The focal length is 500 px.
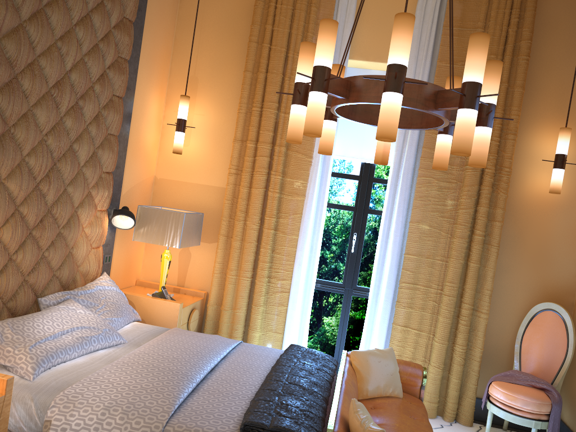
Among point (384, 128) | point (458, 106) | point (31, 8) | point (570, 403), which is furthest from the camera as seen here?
point (570, 403)

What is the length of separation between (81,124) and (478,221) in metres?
3.15

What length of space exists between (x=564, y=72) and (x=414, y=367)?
2800 mm

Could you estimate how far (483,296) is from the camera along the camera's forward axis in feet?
13.7

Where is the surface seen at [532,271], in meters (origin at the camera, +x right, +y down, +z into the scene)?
(2.10, 0.39, 4.29)

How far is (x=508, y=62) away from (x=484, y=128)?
2.00 meters

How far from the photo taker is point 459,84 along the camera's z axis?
285 cm

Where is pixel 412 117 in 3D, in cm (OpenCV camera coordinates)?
(71, -62, 283)

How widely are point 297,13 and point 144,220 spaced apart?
224 centimetres

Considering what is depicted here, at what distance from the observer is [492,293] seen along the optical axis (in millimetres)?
4343

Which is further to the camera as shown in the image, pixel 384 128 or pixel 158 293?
pixel 158 293

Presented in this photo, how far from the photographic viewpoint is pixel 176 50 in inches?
188

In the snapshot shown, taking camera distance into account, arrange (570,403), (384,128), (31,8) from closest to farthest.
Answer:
(384,128) → (31,8) → (570,403)

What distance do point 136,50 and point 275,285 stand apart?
90.5 inches

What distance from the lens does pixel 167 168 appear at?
15.8 feet

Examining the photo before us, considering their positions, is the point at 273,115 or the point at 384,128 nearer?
the point at 384,128

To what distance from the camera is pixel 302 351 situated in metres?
3.55

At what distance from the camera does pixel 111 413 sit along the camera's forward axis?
233 cm

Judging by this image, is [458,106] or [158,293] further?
[158,293]

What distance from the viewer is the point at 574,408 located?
395cm

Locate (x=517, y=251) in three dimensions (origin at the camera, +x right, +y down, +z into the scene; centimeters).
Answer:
(198, 22, 431)

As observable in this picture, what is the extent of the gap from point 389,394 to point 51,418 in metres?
2.12

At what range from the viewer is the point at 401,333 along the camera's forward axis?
4.34 m
